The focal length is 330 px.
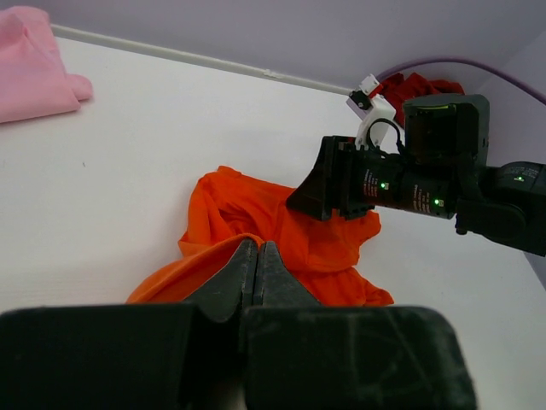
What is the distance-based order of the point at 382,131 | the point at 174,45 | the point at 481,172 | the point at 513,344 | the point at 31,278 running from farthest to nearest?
the point at 174,45 → the point at 513,344 → the point at 382,131 → the point at 31,278 → the point at 481,172

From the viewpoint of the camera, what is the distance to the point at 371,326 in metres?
0.03

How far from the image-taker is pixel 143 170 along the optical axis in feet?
1.48

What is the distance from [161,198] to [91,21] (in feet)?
1.15

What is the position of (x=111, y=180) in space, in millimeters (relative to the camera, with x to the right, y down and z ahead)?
(-210, -37, 425)

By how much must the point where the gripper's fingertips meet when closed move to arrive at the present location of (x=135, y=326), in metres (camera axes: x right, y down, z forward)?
(-0.008, -0.005, -0.117)

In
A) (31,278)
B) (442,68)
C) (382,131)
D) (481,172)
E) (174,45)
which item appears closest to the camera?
(481,172)

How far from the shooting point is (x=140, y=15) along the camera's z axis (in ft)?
1.81

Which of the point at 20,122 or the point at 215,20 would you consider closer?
the point at 20,122

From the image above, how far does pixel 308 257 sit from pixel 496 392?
351 millimetres

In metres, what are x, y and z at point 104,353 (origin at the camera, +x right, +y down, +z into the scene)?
(-0.016, 0.013, 0.031)

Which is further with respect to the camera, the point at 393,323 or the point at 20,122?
the point at 20,122

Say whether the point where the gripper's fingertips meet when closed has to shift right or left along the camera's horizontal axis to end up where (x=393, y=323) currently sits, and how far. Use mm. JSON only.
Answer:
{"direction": "right", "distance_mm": 18}

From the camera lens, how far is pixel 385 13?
62.7 cm

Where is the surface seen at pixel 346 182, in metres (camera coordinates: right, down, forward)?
(0.081, -0.031, 0.379)

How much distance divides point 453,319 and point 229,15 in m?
0.63

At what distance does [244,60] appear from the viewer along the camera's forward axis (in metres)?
0.67

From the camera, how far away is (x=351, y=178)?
0.38m

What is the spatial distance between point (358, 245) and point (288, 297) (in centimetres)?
44.0

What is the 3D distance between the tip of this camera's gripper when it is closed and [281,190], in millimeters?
333

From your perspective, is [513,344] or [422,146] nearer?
[422,146]

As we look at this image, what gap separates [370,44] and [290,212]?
452mm

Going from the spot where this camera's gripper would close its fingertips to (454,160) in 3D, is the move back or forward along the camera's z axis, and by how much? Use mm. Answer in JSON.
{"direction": "forward", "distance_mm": 149}

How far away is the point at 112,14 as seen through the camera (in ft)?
1.78

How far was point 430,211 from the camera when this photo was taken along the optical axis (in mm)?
333

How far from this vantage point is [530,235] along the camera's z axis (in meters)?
0.27
